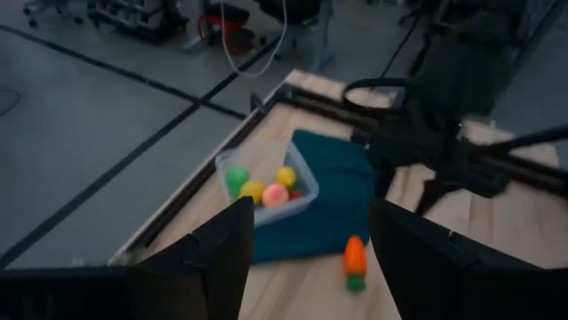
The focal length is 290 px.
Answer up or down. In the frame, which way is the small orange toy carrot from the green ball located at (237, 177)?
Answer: down
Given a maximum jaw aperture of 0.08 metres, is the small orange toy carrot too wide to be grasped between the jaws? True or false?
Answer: false
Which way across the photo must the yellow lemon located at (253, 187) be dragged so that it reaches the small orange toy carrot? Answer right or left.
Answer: right
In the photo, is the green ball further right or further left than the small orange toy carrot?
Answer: left
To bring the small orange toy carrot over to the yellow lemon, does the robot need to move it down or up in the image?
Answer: up
